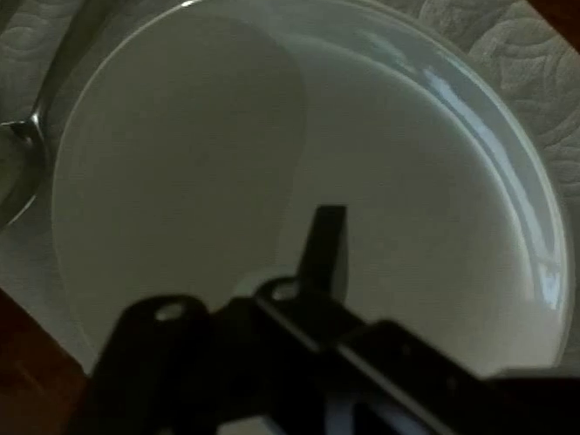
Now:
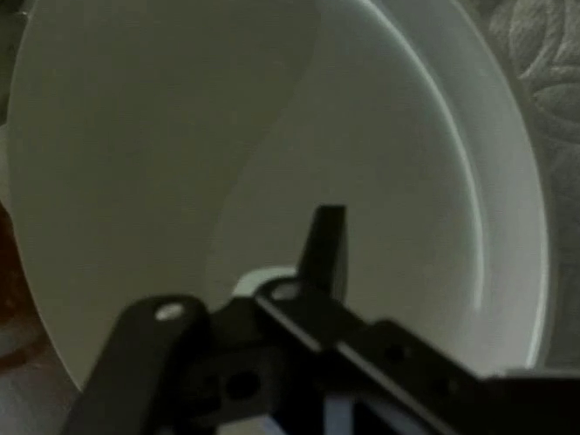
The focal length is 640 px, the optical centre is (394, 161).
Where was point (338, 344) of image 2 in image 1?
on the gripper
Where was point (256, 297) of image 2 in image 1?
on the gripper
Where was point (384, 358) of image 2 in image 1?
on the gripper
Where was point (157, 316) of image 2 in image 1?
on the gripper
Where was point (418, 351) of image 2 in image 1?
on the gripper
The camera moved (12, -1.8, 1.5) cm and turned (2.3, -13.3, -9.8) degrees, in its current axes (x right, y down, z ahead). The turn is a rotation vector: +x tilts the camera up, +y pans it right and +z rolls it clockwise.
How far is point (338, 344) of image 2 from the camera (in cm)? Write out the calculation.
In image 1: it moves with the camera, so can't triangulate
Depth by eye ≈ 9.3 cm
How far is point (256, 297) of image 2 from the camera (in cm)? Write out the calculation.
In image 1: it moves with the camera, so can't triangulate
Depth by eye ≈ 11.3 cm
